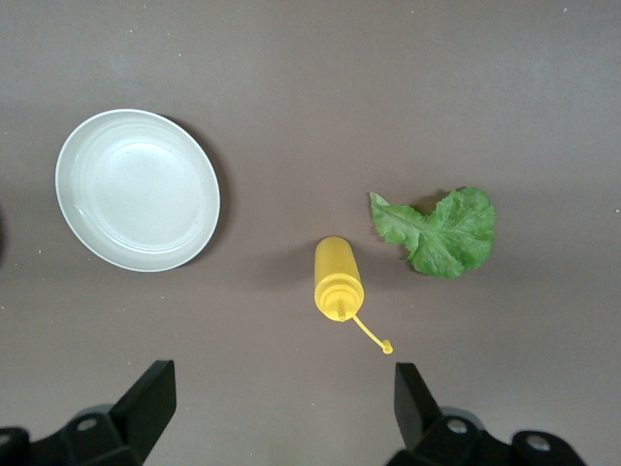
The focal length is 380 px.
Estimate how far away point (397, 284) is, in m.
0.50
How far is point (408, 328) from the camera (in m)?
0.52
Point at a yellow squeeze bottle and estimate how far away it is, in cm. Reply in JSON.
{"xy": [340, 291], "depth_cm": 34.7}
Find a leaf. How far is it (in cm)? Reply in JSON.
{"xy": [449, 242], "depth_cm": 47.6}
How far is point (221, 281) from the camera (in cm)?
50.6
